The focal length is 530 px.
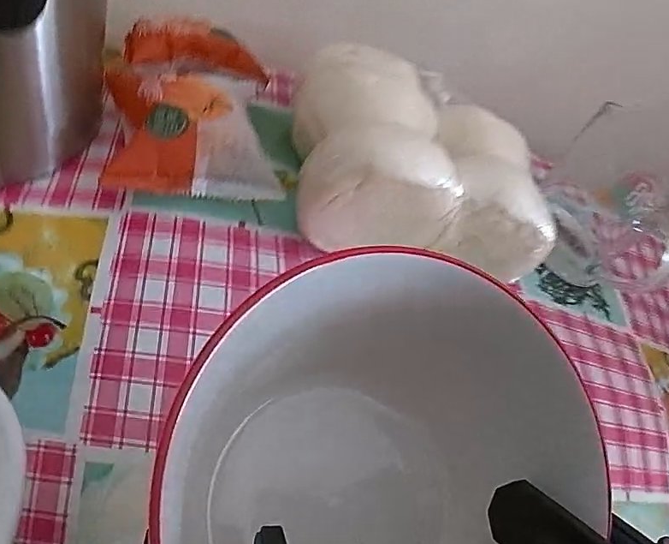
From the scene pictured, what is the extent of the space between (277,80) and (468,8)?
0.557 ft

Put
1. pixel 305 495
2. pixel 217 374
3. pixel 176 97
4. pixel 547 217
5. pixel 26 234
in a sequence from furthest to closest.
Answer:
pixel 547 217
pixel 176 97
pixel 26 234
pixel 305 495
pixel 217 374

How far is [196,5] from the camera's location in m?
0.357

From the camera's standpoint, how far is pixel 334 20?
384 mm

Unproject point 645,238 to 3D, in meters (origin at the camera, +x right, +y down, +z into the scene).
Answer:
(0.206, -0.035, 0.304)

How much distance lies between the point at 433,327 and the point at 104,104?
25.7 cm

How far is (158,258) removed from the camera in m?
0.238

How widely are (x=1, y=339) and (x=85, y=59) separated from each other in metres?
0.148

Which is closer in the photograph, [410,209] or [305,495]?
[305,495]

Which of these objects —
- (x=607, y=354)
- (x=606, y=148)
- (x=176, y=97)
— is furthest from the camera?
(x=607, y=354)

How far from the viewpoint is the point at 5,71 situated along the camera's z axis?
19.5 centimetres

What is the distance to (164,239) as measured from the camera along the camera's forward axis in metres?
0.246

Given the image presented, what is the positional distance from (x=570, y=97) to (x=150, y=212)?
39.7 centimetres

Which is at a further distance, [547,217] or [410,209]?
[547,217]

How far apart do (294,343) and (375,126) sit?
0.482ft

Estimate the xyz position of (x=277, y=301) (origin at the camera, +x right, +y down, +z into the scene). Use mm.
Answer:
(-12, 7, 115)

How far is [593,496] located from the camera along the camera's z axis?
0.394 feet

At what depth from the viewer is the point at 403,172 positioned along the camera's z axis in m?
0.238

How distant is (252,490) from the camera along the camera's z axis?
13.2 cm

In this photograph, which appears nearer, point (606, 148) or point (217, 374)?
point (217, 374)

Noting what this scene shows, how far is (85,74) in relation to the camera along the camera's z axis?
240 mm

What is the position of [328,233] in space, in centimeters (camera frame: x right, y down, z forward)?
(-0.2, -1.9, 26.1)

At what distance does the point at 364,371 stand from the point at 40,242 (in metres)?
0.171
